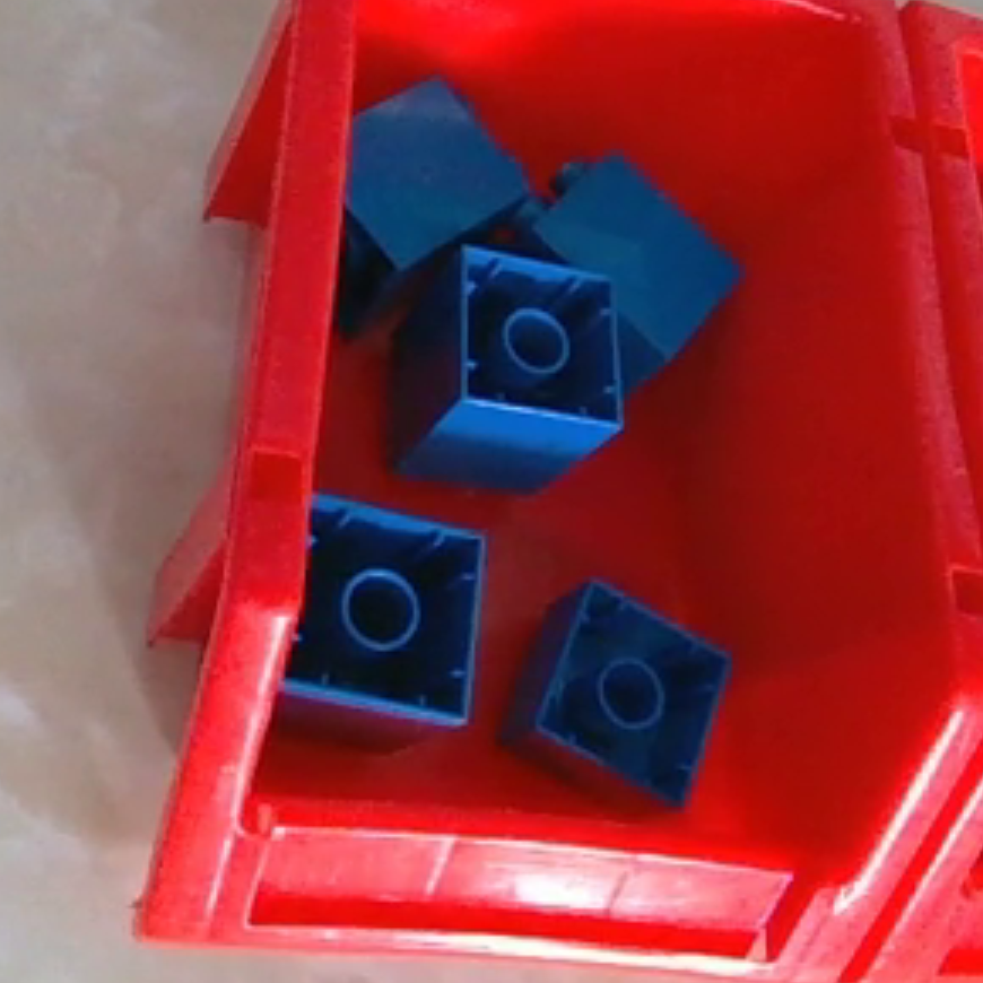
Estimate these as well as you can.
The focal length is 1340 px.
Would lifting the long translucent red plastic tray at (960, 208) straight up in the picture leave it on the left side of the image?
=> no
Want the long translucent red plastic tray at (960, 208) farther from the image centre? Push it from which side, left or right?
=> left
